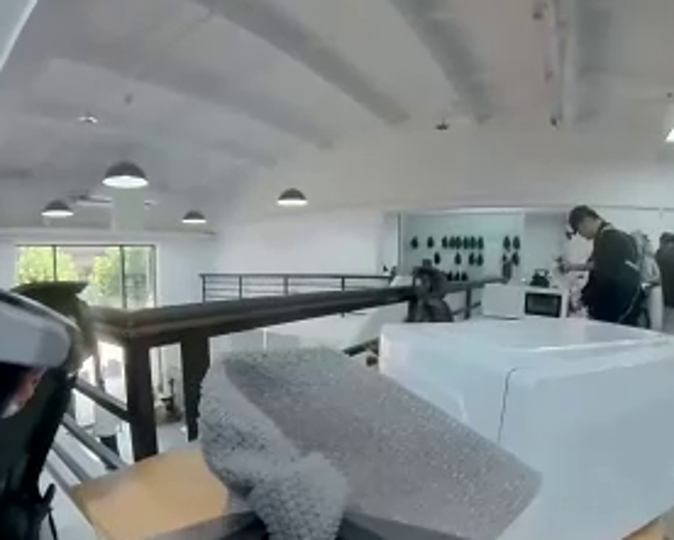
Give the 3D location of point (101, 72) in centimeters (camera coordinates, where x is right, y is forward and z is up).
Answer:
(-274.9, 379.6, 248.3)

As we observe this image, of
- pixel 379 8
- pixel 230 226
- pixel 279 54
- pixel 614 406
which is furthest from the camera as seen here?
pixel 230 226

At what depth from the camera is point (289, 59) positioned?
176.30 inches

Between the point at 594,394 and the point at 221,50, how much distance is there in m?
4.95

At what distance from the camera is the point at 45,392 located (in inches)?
26.99

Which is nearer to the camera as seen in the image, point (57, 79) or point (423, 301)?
point (423, 301)

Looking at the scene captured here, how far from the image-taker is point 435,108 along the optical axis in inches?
232.20

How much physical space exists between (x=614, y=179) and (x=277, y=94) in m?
5.10

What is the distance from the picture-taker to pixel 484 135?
19.784ft

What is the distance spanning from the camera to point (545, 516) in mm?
285

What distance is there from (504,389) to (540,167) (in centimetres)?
637.2

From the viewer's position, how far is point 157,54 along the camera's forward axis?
3.90 meters

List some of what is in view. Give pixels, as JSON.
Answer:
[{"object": "grey cloth", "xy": [333, 441]}]

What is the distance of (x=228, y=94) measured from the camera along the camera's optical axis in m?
5.00

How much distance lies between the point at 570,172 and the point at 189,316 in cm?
623.5

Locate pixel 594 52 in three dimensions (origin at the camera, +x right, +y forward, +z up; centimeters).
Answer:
(279.0, 343.8, 244.0)

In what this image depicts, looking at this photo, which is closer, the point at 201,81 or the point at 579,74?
the point at 579,74

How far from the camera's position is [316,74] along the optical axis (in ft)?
15.27
